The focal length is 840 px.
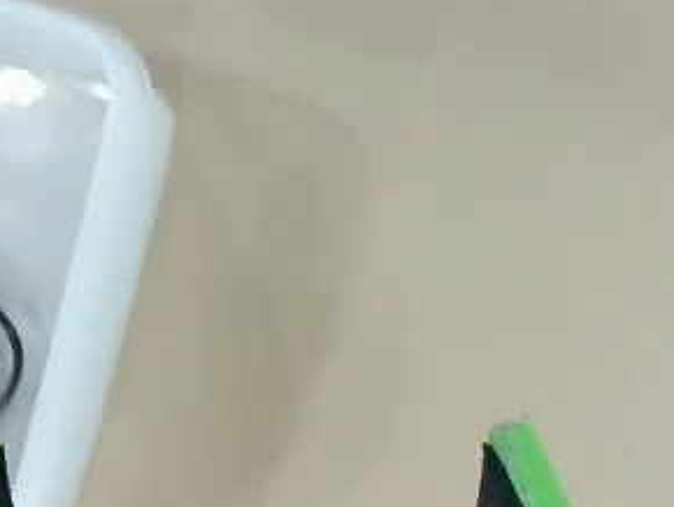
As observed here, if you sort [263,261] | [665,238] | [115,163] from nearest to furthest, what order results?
1. [115,163]
2. [665,238]
3. [263,261]

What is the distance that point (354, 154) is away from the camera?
17.61 inches

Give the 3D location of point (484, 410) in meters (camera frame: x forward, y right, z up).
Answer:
(0.441, 0.080, -0.083)

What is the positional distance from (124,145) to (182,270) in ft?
0.400

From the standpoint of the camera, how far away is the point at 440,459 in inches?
17.57

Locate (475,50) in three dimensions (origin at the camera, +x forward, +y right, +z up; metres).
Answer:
(0.434, 0.074, 0.107)

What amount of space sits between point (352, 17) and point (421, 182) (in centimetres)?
9.7

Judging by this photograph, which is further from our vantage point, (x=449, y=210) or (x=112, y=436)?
(x=112, y=436)

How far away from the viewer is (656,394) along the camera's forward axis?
1.399 ft

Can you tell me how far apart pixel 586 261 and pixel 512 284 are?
0.041 m

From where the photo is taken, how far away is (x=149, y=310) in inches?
18.50

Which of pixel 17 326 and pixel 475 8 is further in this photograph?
pixel 17 326

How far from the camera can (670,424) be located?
0.426m

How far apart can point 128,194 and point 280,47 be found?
0.127 m

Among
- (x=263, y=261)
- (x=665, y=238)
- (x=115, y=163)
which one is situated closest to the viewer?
(x=115, y=163)

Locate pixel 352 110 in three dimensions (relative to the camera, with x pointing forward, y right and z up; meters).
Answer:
(0.447, 0.009, 0.076)

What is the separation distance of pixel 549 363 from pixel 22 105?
0.333 metres

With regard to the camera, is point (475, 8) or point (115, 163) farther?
point (475, 8)

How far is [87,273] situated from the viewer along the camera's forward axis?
35.9cm

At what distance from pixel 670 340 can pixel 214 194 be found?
260mm

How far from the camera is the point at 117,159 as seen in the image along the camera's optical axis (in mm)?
358

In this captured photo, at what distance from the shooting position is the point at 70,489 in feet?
1.513

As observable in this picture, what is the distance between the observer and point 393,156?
44.4 centimetres
